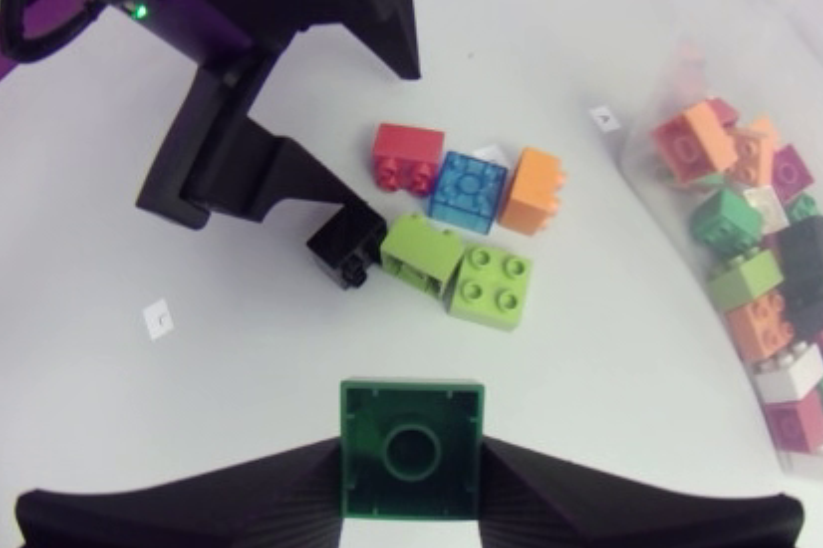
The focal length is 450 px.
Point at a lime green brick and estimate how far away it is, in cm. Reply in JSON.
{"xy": [423, 250], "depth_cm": 18.9}
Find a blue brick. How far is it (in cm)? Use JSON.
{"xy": [471, 178], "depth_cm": 21.0}
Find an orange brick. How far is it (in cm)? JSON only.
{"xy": [529, 208], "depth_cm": 19.8}
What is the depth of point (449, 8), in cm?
26.2
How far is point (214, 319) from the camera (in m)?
0.213
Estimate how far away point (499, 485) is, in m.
0.078
